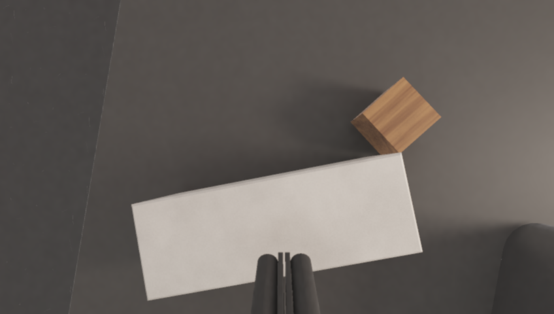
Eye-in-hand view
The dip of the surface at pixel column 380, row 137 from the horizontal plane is 89°.
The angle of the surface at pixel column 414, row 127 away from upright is 90°.
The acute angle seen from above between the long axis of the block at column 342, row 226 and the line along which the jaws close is 10°.
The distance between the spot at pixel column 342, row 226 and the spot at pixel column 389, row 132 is 3.2 in.
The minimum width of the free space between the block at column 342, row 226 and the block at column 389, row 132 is 0.4 in.
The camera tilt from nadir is 4°.
